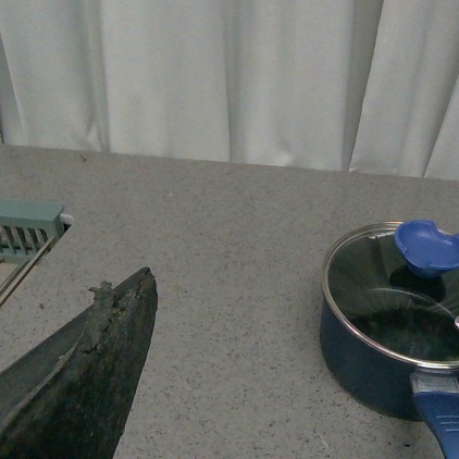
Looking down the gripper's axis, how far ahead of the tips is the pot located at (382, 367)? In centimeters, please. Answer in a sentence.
The forward offset of the pot located at (382, 367) from the gripper's fingertips along the approach axis is 14.6 centimeters.
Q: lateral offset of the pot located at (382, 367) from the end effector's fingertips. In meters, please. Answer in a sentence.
The lateral move that lines the hand up with the pot located at (382, 367) is 0.057 meters right.
